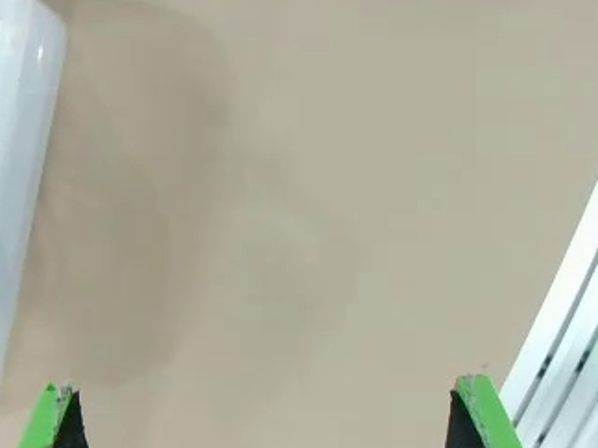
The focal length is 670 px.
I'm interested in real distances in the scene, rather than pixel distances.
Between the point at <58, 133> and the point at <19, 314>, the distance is 125 millimetres.
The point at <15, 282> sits 408 millimetres from the camera.
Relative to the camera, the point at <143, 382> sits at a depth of 415 millimetres.
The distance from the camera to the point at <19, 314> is 420 millimetres.
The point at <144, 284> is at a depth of 408 millimetres.
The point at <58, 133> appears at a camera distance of 403 millimetres.
